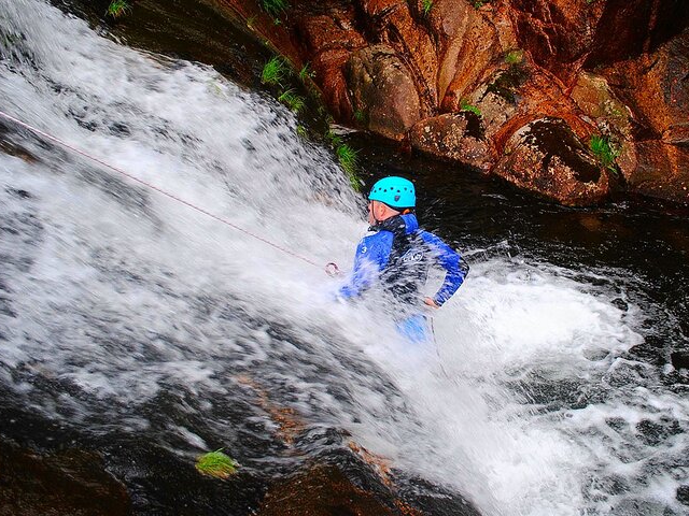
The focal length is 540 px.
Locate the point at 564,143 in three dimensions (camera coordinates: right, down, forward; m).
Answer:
(3.34, -1.74, 8.14)

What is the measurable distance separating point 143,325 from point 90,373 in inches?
20.1

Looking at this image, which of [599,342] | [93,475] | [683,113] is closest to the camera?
[93,475]

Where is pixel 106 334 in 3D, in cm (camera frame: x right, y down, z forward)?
(-131, 42, 301)

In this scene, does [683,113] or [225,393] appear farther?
[683,113]

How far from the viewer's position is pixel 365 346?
3980 millimetres

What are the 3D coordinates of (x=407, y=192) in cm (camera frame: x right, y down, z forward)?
(47, -48, 402)

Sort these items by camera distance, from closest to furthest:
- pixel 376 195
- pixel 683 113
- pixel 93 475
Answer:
pixel 93 475 → pixel 376 195 → pixel 683 113

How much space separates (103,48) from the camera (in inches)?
243

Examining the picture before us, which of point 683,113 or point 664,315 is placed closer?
point 664,315

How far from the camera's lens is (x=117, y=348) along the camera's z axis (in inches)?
117

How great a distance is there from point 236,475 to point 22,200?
2.37 meters

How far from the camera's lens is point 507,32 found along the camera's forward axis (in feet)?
31.3

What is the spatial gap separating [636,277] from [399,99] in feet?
15.6

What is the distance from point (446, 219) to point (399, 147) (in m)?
2.11

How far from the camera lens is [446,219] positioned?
7.26m

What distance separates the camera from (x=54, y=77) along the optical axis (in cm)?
544

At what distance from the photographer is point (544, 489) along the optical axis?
3694 millimetres

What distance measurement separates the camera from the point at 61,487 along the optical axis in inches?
84.4

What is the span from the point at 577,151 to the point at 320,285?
548cm

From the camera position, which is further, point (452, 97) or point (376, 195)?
point (452, 97)

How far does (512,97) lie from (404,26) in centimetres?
241

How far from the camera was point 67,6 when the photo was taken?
6.24 metres
